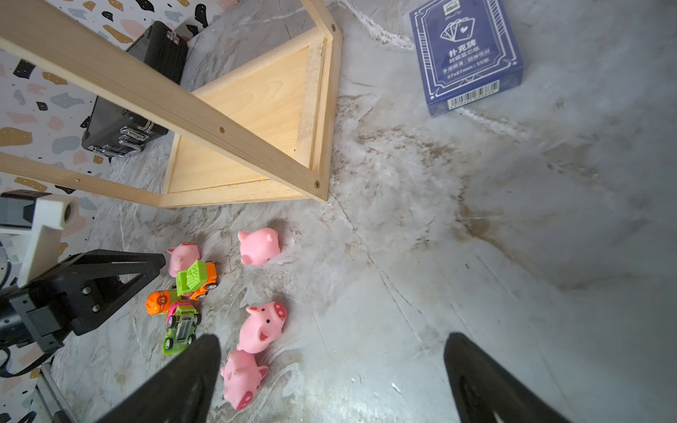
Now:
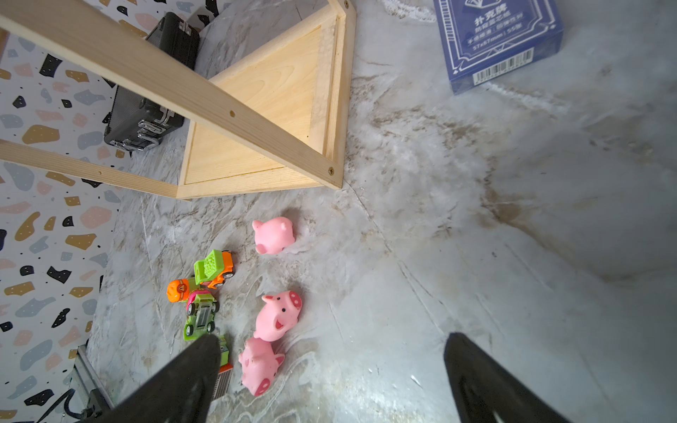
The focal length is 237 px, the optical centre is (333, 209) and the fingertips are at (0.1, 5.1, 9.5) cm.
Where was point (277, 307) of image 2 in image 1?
[261, 318]
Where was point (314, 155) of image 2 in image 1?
[301, 169]
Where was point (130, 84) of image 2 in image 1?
[126, 103]
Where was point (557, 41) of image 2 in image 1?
[519, 75]
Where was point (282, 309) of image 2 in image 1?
[266, 320]
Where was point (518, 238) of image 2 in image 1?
[488, 250]
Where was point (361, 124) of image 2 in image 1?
[346, 140]
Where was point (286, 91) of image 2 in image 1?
[274, 105]
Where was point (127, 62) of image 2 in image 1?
[121, 80]
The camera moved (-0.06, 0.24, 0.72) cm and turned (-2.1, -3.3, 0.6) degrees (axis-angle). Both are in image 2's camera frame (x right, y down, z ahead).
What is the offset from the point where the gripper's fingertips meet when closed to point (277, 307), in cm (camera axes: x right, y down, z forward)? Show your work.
Same point in image 1: (261, 318)
Lens distortion: small
Without the rotation = (261, 318) rotated by (2.1, 3.3, -0.6) degrees = (278, 307)
Parallax in x = 278 - 277 = 1 px, too small to triangulate
Depth by eye ~ 20.8 cm
Right of the camera ~ -4.9 cm
Down from the camera ~ 8.0 cm
Offset = (right, down, depth) - fingertips = (-4.9, 8.0, 20.8) - (0.1, 5.1, 9.5) = (-5.0, 2.9, 11.3) cm
Would closing now pinch that exact spot? no
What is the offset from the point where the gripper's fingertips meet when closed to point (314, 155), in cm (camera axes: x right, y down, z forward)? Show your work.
Same point in image 1: (301, 169)
Lens distortion: small
Without the rotation = (301, 169) rotated by (2.1, 3.3, -0.6) degrees = (314, 161)
Parallax in y = 161 - 155 = 6 px, too small to triangulate
Depth by eye ~ 18.9 cm
Right of the camera ~ -1.5 cm
Down from the camera ~ -4.0 cm
Offset = (right, down, depth) - fingertips = (-1.5, -4.0, 18.9) - (0.1, 5.1, 9.5) = (-1.6, -9.1, 9.4) cm
Would closing now pinch that exact spot? no
